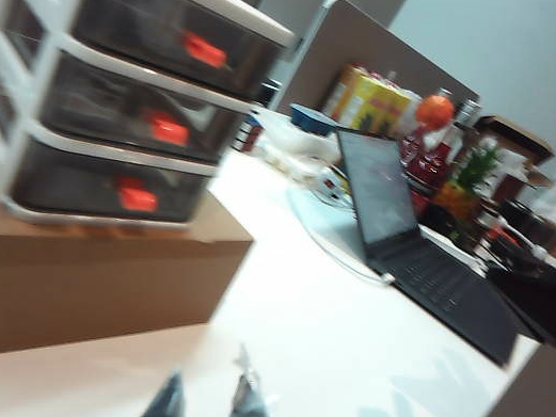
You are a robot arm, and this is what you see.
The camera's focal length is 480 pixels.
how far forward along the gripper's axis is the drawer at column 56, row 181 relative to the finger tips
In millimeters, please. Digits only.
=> 187
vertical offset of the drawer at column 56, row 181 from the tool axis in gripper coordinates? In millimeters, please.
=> down 49
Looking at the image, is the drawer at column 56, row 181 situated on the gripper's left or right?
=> left
